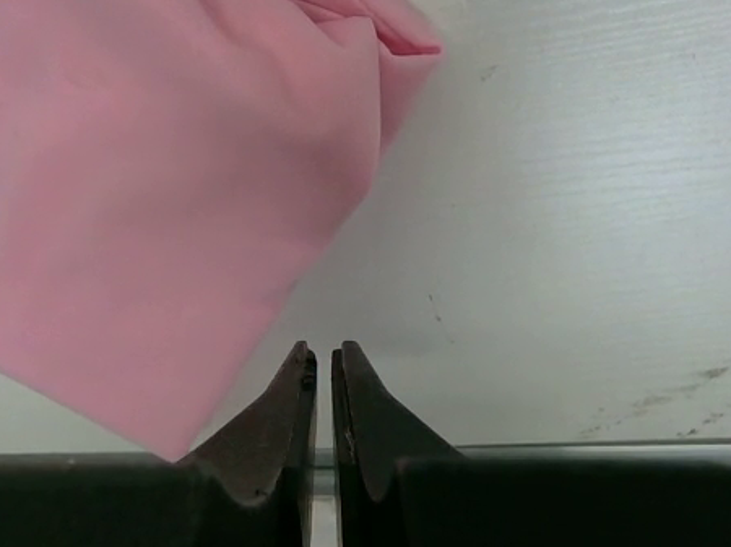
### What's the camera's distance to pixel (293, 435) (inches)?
3.5

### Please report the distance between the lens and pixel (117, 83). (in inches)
6.7

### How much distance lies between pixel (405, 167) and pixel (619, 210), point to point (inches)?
2.7

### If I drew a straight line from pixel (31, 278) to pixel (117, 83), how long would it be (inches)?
3.2

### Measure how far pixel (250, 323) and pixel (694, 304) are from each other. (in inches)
5.8

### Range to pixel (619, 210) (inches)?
8.0

